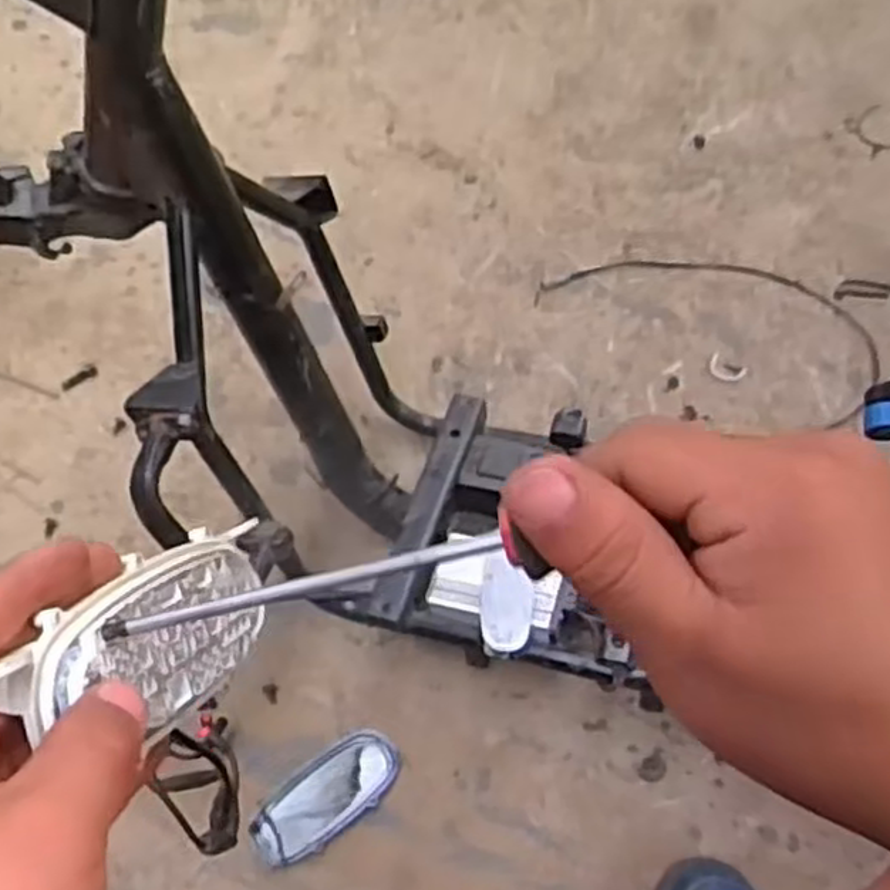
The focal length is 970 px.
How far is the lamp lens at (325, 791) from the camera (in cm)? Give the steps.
Edges: (257, 851), (393, 746)
True size ≈ 13.9 cm
Size in pixels = sqrt((393 - 257)^2 + (851 - 746)^2) = 172 px
Depth = focal length * true size / size in pixels = 970 * 13.9 / 172 = 78.4 cm
